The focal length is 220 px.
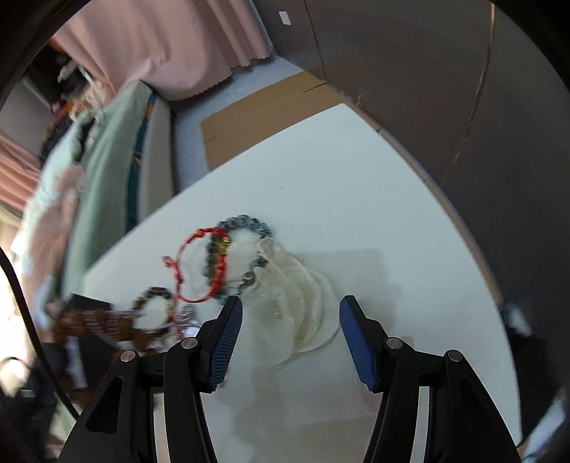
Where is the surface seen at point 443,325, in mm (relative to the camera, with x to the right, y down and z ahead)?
(94, 48, 101)

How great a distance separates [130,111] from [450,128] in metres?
1.082

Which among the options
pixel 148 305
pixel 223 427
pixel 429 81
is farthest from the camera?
pixel 429 81

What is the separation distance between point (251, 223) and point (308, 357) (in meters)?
0.101

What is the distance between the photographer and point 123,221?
406 mm

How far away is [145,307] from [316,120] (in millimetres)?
242

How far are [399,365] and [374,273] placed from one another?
7.0cm

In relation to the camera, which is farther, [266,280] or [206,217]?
[206,217]

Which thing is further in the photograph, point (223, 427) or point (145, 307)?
point (145, 307)

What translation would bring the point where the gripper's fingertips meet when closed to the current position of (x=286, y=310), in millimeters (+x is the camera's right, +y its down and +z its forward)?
(-2, 4, 4)

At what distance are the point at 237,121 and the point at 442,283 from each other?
1.082 meters

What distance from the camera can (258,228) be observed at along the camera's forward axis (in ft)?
0.512

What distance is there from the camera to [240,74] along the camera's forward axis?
1.142 m

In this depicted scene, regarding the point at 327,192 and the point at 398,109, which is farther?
the point at 398,109

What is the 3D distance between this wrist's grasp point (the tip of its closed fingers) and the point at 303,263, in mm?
30

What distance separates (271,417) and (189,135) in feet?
4.198

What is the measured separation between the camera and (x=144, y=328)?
0.545ft

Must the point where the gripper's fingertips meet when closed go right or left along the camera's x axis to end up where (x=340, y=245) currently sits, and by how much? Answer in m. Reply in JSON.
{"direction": "right", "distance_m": 0.032}

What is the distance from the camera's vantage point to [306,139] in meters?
0.176

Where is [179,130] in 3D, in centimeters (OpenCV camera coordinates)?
(-65.5, -69.2, 107.8)

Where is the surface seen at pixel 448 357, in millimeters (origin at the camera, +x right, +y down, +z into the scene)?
(63, 44, 61)

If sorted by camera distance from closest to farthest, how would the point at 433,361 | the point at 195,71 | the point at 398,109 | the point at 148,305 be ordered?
the point at 433,361
the point at 148,305
the point at 398,109
the point at 195,71

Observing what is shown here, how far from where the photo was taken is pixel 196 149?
37.20 inches

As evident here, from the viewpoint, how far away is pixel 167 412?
42 mm

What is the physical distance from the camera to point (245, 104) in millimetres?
965

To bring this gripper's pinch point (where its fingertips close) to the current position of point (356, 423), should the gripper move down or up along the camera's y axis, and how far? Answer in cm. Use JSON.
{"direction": "down", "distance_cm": 7.5}

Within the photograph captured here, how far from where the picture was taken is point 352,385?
0.357 feet
